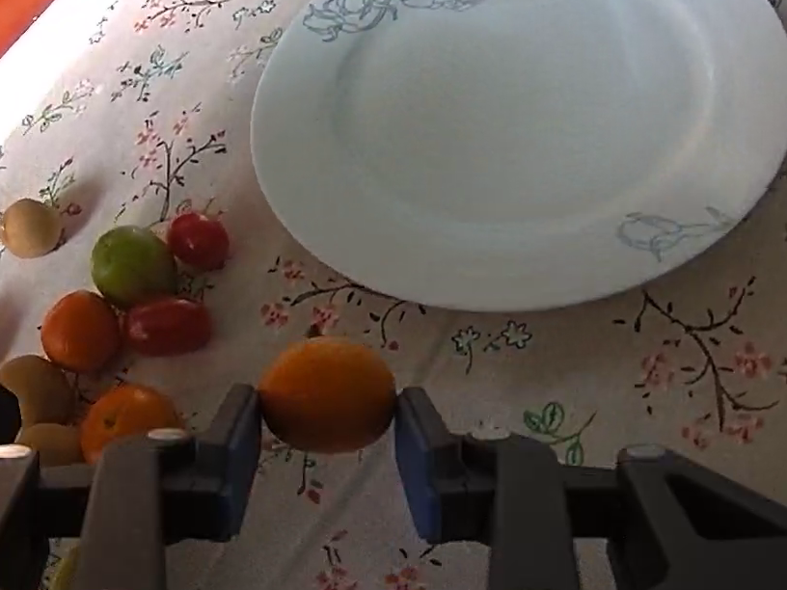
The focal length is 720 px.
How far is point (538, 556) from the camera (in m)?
0.066
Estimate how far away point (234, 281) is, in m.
0.252
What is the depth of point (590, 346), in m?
0.195
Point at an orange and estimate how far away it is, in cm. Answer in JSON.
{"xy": [325, 397], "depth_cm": 13.6}
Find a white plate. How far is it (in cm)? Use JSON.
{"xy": [524, 106], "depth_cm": 24.8}
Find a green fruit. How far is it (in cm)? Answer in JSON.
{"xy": [132, 262], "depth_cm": 24.1}
